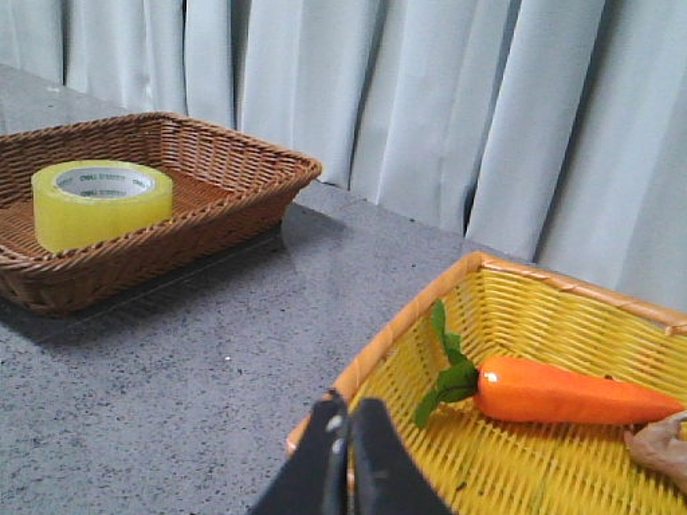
Tell me how far into the scene the spot at pixel (204, 478) sits, measured from the camera. Roughly is fine.
around 36 cm
I'd like the distance from the camera to the yellow basket seen at (384, 348). Roughly is fine.
around 38 cm
